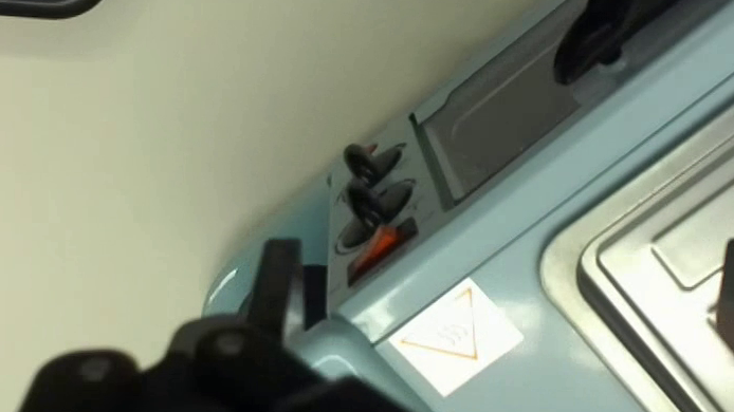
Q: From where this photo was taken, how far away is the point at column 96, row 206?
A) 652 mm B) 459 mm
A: B
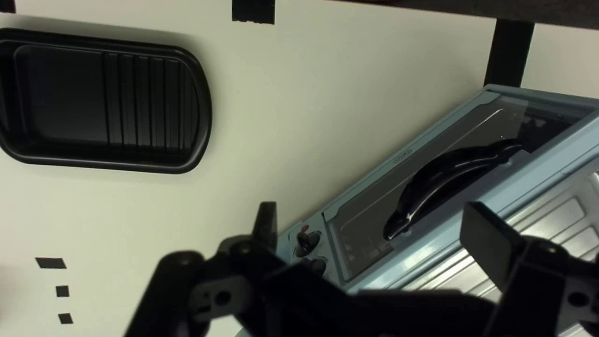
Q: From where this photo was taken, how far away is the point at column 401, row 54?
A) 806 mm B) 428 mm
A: B
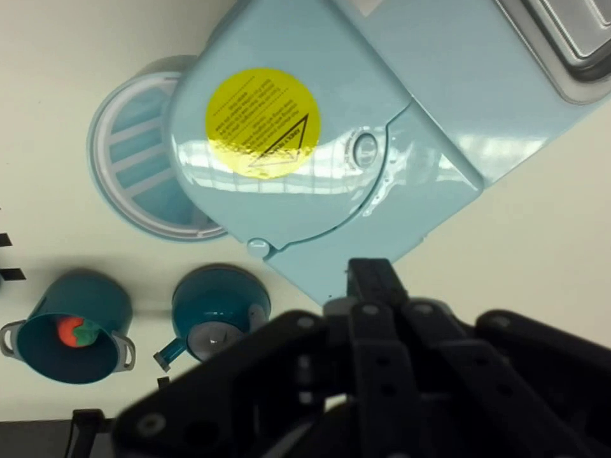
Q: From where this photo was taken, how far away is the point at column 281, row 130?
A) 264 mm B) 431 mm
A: A
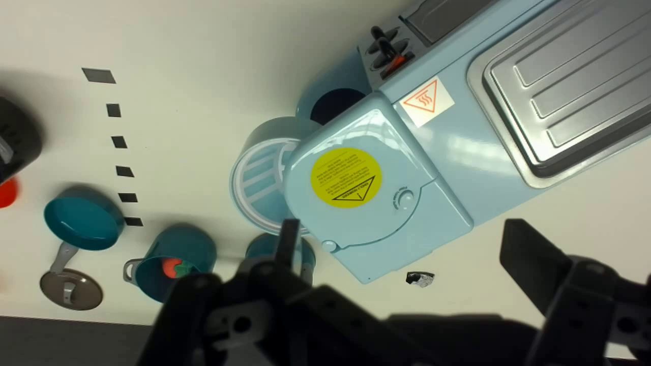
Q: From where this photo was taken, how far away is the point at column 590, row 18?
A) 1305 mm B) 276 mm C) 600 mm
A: B
